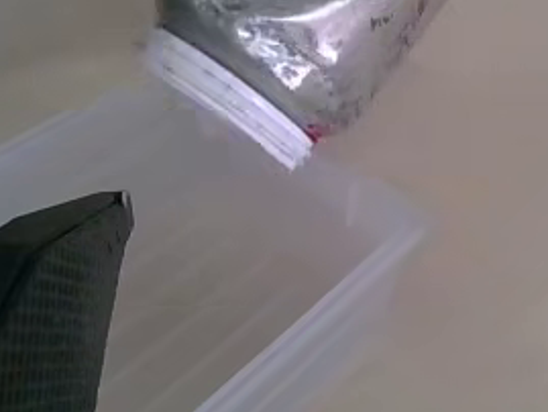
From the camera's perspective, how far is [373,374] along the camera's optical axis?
221 mm

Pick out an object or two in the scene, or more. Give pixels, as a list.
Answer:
- box (196, 304)

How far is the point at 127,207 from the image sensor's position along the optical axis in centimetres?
10.6

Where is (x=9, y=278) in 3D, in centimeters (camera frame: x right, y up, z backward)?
(-2.3, -0.6, -7.5)

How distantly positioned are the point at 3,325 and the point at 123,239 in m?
0.035

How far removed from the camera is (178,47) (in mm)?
155

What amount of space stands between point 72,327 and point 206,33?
0.080 meters

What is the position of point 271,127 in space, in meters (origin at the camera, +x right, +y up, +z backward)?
(0.000, 0.015, -0.157)

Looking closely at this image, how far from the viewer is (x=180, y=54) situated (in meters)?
0.155

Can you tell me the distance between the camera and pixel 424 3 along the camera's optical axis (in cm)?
16.0

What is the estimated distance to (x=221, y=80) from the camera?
154mm

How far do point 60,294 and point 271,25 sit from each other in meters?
0.081

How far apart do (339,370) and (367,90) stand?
3.57 inches

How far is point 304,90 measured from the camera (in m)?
0.153

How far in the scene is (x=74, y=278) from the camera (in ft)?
0.284
